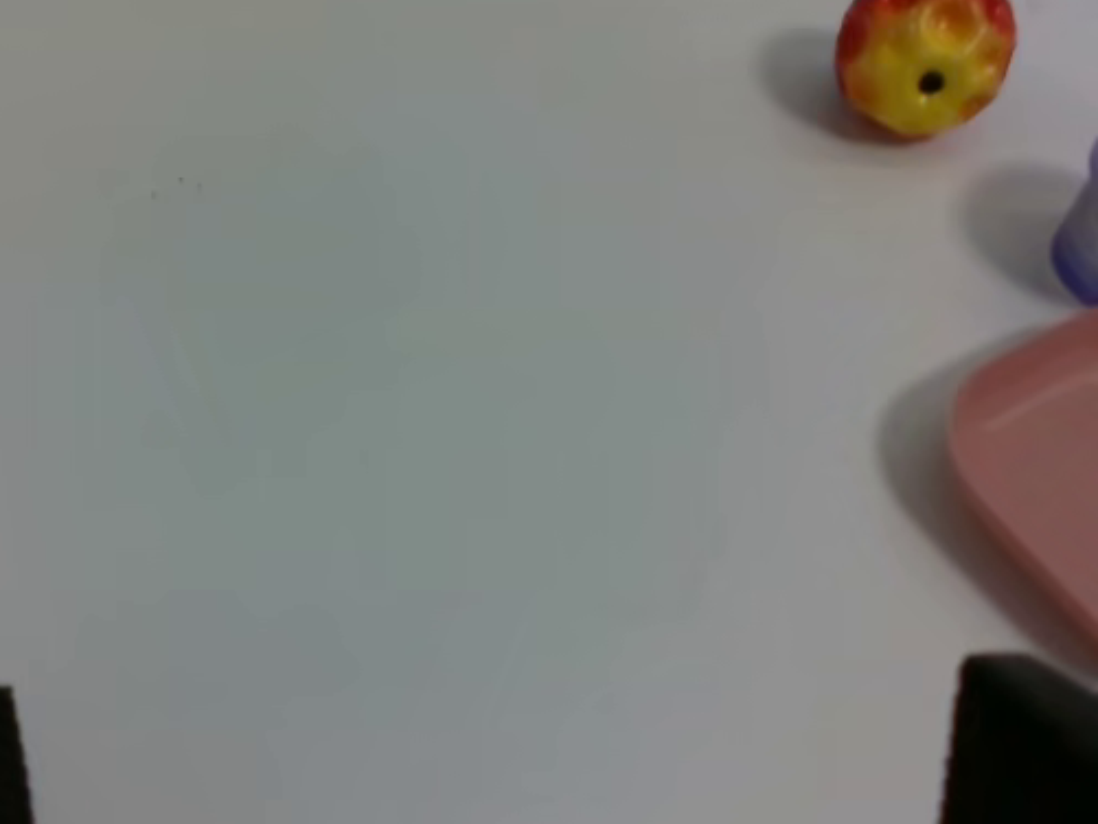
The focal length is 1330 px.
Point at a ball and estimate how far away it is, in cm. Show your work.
Position in the image: (923, 49)
Endpoints: (848, 9), (1001, 86)
Size in the image = sqrt((1001 - 848)^2 + (86 - 9)^2) = 171 px
Actual size: about 6.3 cm
Distance from the camera = focal length * actual size / size in the image = 1330 * 6.3 / 171 = 49.0 cm
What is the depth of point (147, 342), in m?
0.454
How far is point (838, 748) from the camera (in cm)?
38.0
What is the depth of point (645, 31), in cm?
58.7
